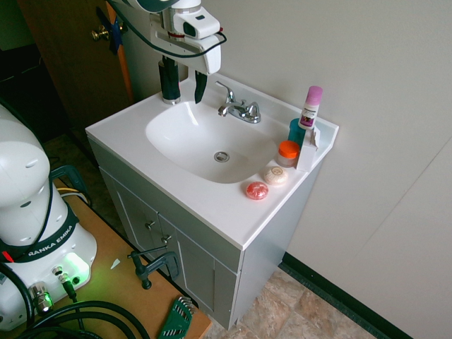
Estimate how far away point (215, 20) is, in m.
0.554
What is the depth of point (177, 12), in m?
0.536
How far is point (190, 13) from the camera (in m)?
0.542
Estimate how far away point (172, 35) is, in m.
0.584
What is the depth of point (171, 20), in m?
0.548
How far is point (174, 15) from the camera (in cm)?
53.9
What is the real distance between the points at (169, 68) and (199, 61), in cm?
12.6
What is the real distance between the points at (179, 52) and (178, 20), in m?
0.083
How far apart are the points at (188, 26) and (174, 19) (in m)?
0.034
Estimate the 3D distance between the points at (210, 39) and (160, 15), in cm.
11.2
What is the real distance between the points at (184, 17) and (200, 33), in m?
0.045
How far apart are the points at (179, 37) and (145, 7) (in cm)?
11.9
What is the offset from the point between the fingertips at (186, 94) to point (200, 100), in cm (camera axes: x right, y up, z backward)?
3.7, -2.0, 2.3
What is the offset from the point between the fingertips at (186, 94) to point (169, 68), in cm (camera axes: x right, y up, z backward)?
-3.9, 5.6, 3.0
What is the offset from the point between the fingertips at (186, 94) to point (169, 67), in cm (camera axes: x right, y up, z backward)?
-3.7, 5.8, 3.4
